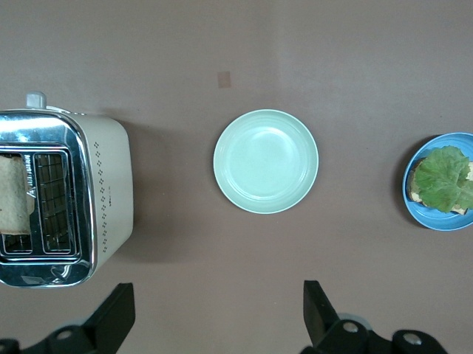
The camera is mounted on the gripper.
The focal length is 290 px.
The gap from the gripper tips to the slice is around 36.6cm.
